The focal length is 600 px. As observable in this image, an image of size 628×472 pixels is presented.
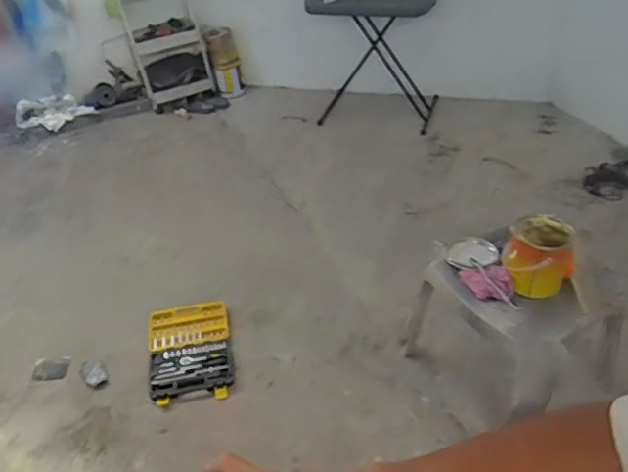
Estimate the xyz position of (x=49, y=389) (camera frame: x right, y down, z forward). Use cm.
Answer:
(-90.7, 52.5, 205.5)

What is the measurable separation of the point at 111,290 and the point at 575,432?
208.9 cm

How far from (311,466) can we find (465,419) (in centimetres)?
50.9

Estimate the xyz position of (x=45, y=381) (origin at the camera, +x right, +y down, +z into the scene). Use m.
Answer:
(-0.930, 0.503, 2.078)

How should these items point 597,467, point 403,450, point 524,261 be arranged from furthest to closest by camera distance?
point 403,450, point 524,261, point 597,467

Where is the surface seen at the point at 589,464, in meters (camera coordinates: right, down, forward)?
(0.201, 0.166, 0.437)

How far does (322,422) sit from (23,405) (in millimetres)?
1026

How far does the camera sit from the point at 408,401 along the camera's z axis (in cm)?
185.1

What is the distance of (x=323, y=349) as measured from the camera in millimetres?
2050

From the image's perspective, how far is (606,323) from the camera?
5.178ft

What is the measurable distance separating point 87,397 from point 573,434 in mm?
1903

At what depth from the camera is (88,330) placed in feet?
7.301

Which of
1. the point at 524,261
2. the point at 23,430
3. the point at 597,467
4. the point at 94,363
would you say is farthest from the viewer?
the point at 94,363

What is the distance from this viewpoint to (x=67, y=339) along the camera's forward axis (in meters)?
2.204

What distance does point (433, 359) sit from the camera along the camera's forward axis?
2123mm

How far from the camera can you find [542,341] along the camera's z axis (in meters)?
1.465

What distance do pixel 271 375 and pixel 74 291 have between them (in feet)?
2.865

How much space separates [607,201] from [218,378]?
184.7 centimetres

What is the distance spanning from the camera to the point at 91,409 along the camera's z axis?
195.3 centimetres

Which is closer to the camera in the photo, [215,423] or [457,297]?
[457,297]

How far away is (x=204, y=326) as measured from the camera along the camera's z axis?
2.228 m

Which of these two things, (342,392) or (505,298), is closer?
(505,298)

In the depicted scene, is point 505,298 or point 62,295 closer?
point 505,298
